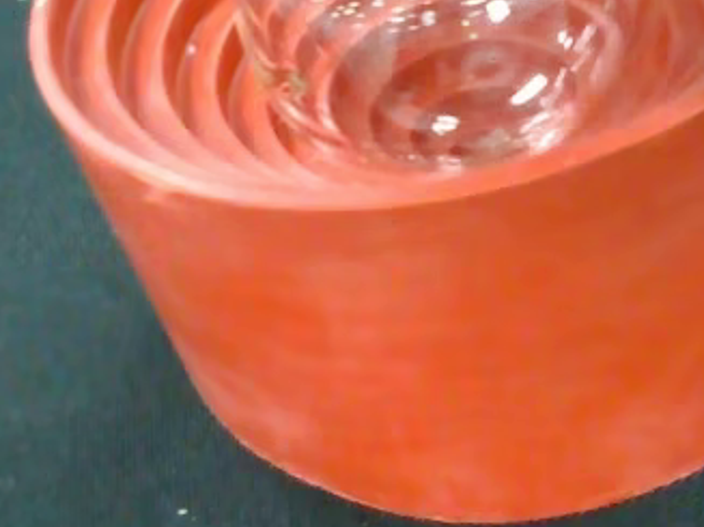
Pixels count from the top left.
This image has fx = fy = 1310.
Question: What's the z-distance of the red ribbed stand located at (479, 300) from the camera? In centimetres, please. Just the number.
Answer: 12.2

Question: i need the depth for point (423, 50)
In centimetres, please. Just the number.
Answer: 14.6

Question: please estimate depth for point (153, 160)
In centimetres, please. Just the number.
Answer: 13.5

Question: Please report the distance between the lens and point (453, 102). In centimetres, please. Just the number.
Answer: 14.8

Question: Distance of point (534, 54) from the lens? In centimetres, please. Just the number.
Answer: 14.5

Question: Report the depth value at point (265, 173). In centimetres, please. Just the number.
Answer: 14.6

